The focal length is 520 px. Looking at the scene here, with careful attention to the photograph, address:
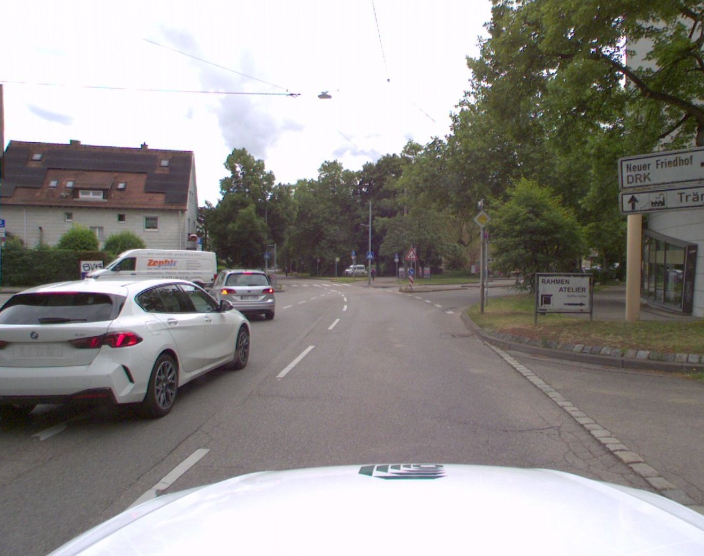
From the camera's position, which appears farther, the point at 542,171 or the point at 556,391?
the point at 542,171

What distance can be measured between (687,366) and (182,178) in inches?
1789

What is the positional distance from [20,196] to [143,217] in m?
9.07

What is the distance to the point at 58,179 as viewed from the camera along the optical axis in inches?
1759

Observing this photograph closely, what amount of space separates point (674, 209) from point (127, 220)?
144 feet

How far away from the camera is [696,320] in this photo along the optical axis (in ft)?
30.2

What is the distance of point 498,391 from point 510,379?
692 mm

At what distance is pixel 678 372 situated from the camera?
6.74 m

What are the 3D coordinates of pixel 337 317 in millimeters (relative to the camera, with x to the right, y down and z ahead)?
(-381, 1254, 16708)

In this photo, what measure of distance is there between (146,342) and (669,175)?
7194 millimetres

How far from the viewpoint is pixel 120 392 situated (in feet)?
16.3

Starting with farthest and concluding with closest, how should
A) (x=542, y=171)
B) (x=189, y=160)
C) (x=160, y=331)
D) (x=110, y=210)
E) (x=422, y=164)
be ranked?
1. (x=189, y=160)
2. (x=110, y=210)
3. (x=422, y=164)
4. (x=542, y=171)
5. (x=160, y=331)

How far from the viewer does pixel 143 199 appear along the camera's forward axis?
4473 centimetres

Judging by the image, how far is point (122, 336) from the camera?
5102 millimetres

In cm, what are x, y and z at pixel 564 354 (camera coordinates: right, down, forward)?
(346, 122, 814)

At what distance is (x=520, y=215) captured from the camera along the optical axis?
13865mm

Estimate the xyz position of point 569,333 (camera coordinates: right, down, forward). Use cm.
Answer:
(400, 100, 914)

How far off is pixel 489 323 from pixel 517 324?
122cm

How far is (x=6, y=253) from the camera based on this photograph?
98.5ft

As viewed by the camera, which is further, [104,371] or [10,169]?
[10,169]

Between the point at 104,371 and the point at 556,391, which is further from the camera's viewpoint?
the point at 556,391

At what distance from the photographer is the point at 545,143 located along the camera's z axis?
1185 cm

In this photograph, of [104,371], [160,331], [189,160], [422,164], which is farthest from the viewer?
[189,160]
